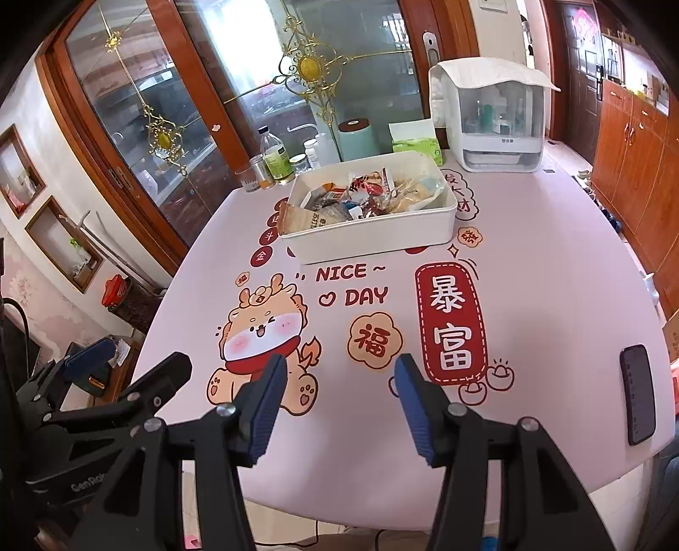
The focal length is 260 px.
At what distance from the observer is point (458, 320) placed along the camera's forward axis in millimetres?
344

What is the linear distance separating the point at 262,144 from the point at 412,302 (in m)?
0.621

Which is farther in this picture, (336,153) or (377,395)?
(336,153)

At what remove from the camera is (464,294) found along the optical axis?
0.363 metres

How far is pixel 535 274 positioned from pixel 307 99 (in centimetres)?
72.7

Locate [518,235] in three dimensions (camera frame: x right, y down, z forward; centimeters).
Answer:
(33.6, -10.6, 39.8)

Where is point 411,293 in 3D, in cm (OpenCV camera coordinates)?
(10.9, 0.3, 39.2)

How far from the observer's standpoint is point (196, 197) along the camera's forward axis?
95.8cm

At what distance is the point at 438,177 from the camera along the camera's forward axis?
1.437 ft

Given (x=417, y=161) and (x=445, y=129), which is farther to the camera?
(x=445, y=129)

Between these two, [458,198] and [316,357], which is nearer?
[316,357]

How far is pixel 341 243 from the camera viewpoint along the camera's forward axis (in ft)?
1.435

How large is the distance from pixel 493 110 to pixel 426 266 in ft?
1.407

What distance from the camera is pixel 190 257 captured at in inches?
25.82

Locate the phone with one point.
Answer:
[637,394]

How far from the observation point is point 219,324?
46.5cm

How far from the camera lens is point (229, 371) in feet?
1.290

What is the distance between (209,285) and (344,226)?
35.3 cm
